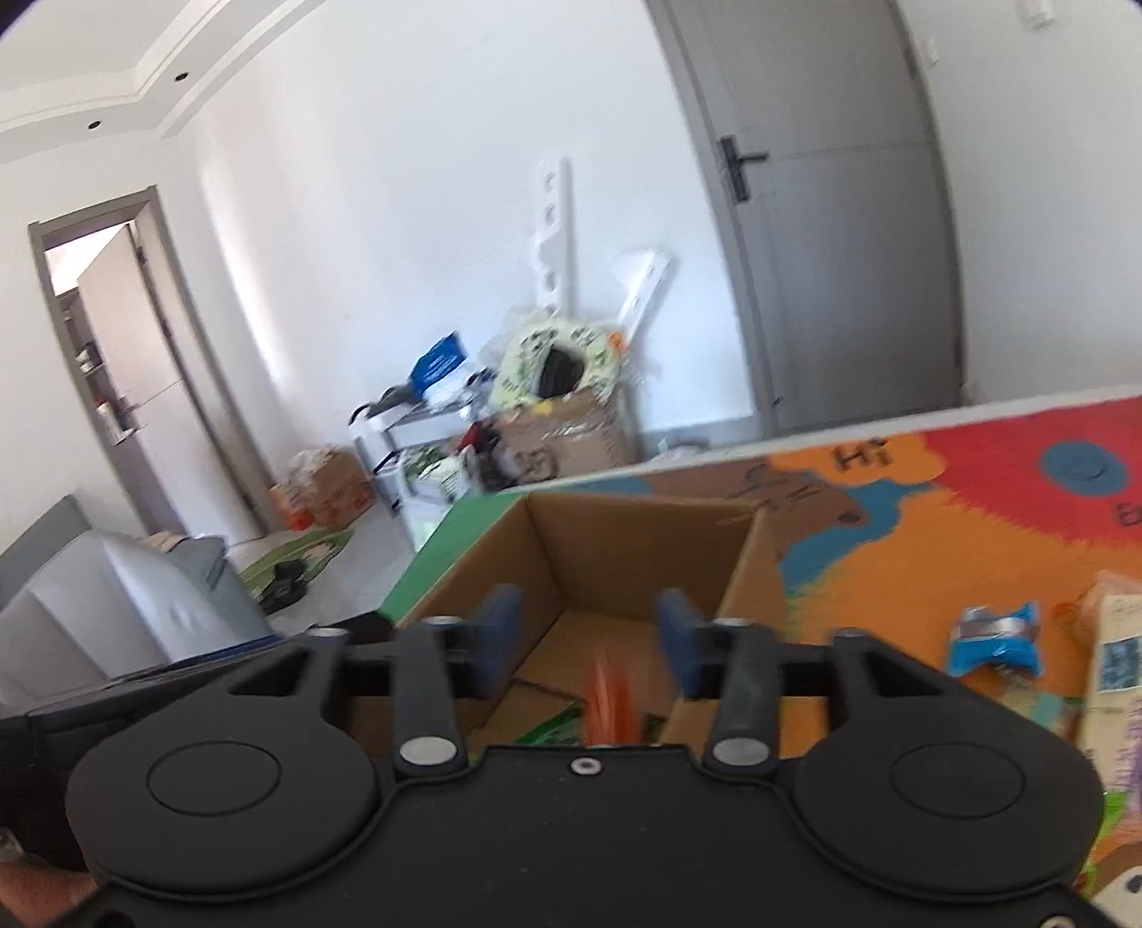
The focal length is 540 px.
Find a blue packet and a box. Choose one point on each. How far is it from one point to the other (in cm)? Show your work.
Blue packet: at (985, 639), depth ≈ 21.4 cm
Box: at (569, 436), depth ≈ 177.4 cm
Offset in the image plane ≈ 34.0 cm
Depth offset = 177.4 − 21.4 = 156.0 cm
Total distance = √(offset in the image plane² + depth offset²) = √(34.0² + 156.0²) = 159.7 cm
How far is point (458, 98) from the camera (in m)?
1.54
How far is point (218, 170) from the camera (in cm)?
178.7
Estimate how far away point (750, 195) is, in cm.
154.7
